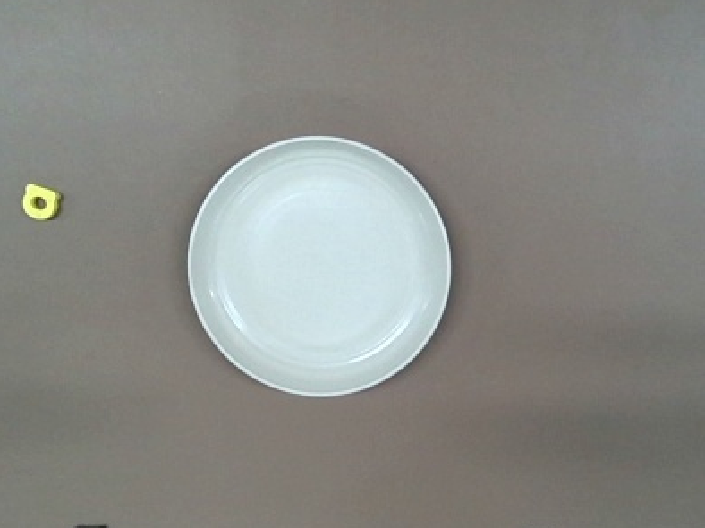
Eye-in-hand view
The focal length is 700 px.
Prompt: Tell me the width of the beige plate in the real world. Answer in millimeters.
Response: About 200 mm.

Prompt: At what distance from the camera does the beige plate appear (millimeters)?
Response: 541 mm from the camera.

